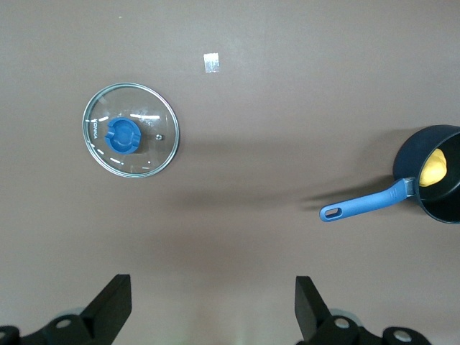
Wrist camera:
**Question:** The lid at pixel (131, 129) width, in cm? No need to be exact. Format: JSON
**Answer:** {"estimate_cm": 17}

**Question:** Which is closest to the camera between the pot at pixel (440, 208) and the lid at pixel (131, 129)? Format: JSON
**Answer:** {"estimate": "lid"}

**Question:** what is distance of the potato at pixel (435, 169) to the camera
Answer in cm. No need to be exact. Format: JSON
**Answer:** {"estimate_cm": 50}

